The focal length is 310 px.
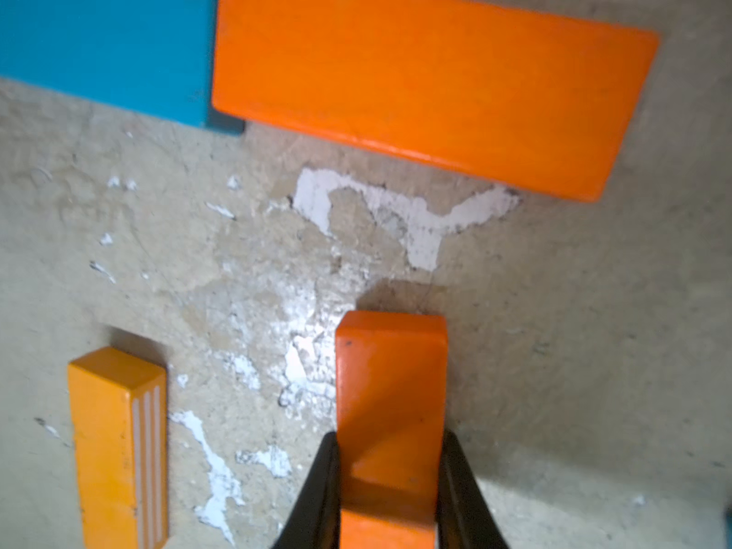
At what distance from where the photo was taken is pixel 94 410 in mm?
116

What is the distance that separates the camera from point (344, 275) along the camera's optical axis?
93 mm

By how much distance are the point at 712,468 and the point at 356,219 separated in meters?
0.114

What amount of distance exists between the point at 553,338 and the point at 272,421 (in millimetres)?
96

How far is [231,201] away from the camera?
9.8cm

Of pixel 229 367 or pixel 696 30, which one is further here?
pixel 229 367

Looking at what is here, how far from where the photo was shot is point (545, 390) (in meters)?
0.084

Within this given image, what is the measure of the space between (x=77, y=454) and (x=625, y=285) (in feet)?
0.628

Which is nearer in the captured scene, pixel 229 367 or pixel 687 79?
pixel 687 79

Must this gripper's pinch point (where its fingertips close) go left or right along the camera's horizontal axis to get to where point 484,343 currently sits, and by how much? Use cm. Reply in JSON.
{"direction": "right", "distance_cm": 2.7}

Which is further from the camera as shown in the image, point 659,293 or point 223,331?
point 223,331

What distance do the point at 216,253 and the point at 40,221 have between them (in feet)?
0.247

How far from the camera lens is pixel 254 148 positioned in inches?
3.62

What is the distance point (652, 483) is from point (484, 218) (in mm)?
84

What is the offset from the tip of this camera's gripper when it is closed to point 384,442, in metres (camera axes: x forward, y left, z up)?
(-0.013, 0.002, 0.008)

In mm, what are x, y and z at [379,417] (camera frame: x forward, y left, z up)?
(81, -4, -35)

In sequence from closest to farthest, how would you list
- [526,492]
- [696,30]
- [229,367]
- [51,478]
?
[696,30] < [526,492] < [229,367] < [51,478]

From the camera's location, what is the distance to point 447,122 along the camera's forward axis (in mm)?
62

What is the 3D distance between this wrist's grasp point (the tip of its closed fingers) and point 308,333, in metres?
0.042

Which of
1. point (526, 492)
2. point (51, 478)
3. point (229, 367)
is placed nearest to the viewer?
point (526, 492)

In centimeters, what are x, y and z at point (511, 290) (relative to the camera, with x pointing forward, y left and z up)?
(8.0, -3.9, -0.4)

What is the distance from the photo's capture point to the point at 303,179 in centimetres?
9.0

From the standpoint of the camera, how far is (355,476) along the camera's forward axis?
0.086m

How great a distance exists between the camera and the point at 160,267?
11.2 cm

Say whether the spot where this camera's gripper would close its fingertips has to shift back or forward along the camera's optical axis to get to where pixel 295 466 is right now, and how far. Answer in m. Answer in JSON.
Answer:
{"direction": "forward", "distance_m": 0.021}

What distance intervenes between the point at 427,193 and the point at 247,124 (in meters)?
0.055

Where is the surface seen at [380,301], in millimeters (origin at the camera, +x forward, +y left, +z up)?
(92, -5, -8)
